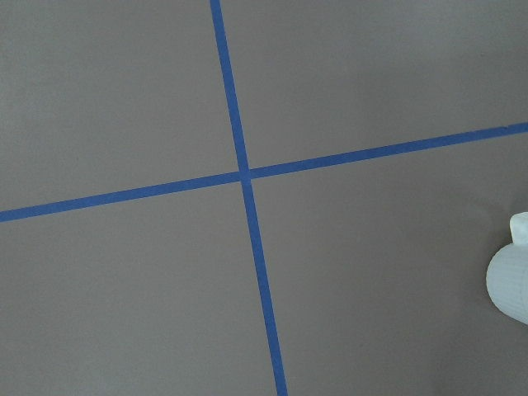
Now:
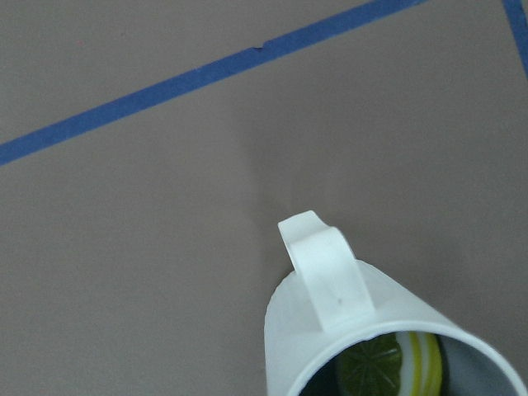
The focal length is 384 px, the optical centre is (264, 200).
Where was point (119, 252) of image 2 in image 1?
[416, 216]
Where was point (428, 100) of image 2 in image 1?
out of view
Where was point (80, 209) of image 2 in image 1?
[401, 190]
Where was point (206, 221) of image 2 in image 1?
[464, 210]
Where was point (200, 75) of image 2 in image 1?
[475, 135]
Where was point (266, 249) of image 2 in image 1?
[492, 231]
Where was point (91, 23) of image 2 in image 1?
[427, 100]
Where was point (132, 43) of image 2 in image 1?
[445, 113]
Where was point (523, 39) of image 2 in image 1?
out of view
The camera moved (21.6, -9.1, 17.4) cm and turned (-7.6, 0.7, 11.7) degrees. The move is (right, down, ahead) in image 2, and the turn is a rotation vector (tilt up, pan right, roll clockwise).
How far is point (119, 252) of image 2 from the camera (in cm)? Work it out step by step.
In image 1: (416, 216)
Lens distortion: small
With the camera's turn undone = (416, 216) rotated by (7.6, -0.7, -11.7) degrees = (407, 134)
Disparity in x = 407 - 119 = 288 px
Pixels from centre = 407 - 264 = 143 px
Depth = (focal length · move right - pixels from centre · move ahead) / disparity = (384 · 21.6 - 143 · 17.4) / 288 = (8294.4 - 2488.2) / 288 = 5806.2 / 288 = 20.2 cm
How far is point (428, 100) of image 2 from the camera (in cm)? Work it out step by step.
In image 1: out of view, so can't triangulate
Depth by eye ≈ 20.2 cm
